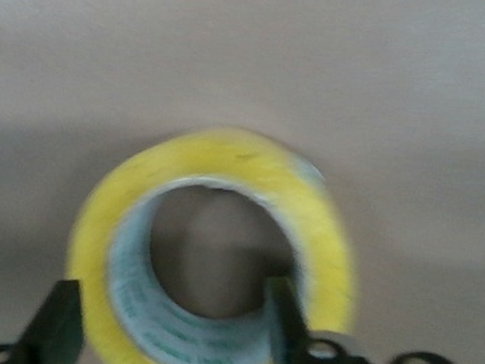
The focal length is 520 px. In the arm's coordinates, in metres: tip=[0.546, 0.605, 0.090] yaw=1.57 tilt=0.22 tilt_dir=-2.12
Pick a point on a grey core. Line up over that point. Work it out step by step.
Grey core: pixel (179, 303)
Going straight down, the gripper lands at: (210, 246)
Gap right in the image ≈ -0.015 m
Gap up in the image ≈ -0.026 m
Image right, in the arm's axes = (cos(yaw), sin(yaw)) = (cos(1.57), sin(1.57)) = (0.001, 1.000)
Image up, in the arm's axes = (-sin(yaw), cos(yaw)) = (-1.000, 0.001)
Move = gap right × image right + gap up × image up = -0.015 × (0.001, 1.000) + (-0.026) × (-1.000, 0.001) = (0.026, -0.015) m
New position = tip + move = (0.546, 0.605) + (0.026, -0.015) = (0.572, 0.590) m
Length of the move = √(0.026² + (-0.015)²) = 0.030 m
Lined up to begin with (within 0.02 m)? 0.030 ≥ 0.02, so no
